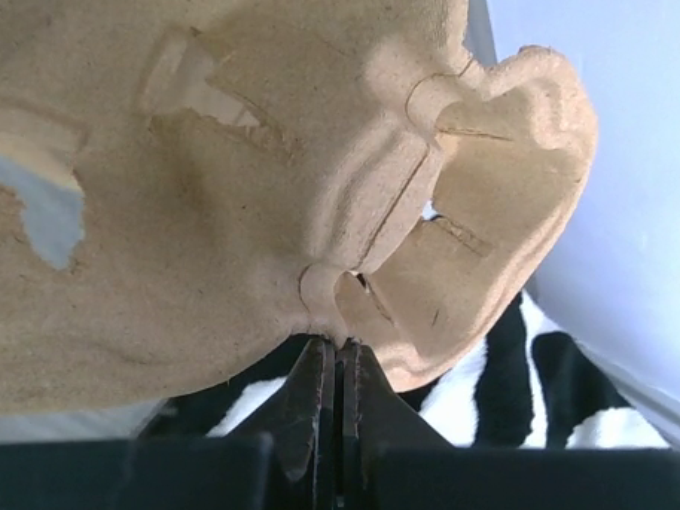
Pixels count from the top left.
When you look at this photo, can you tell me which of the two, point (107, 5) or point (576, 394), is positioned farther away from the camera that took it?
point (576, 394)
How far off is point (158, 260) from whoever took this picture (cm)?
11.4
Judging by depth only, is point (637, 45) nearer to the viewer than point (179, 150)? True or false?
False
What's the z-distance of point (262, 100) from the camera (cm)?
11.4
